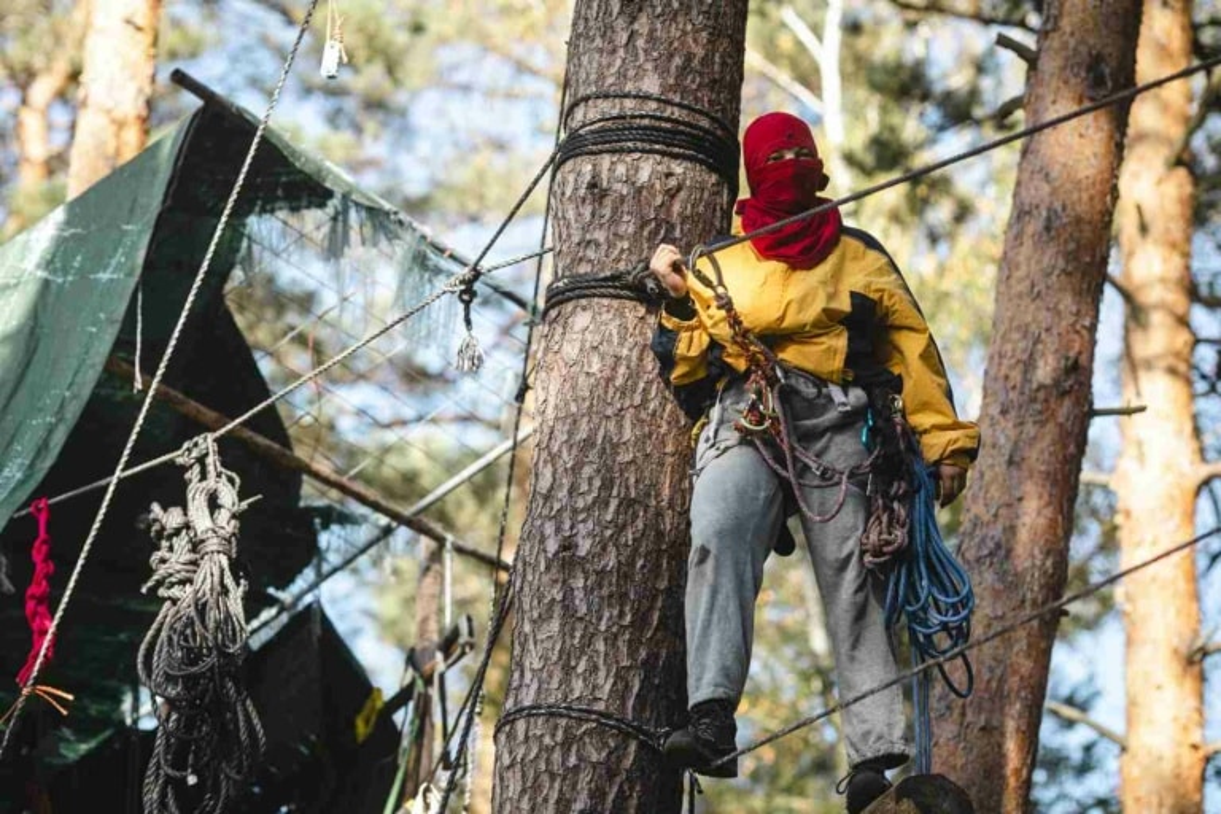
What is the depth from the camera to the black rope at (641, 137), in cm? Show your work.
Opposite edges: (561, 122), (739, 156)
True size across the view ≈ 38.3 cm
Size in the image = √((739 - 561)² + (156 - 122)²) = 181 px
Focal length ≈ 3520 px
Depth = focal length × true size / size in the image = 3520 × 38.3 / 181 = 744.8 cm
